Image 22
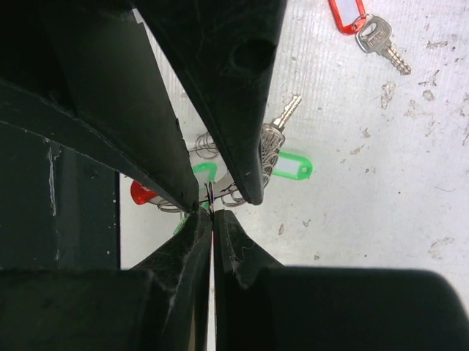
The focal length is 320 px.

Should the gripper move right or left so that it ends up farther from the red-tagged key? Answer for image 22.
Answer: left
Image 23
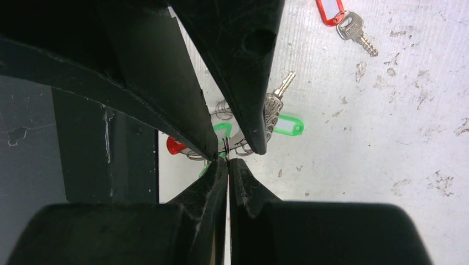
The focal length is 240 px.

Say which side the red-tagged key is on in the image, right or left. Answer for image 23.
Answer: right
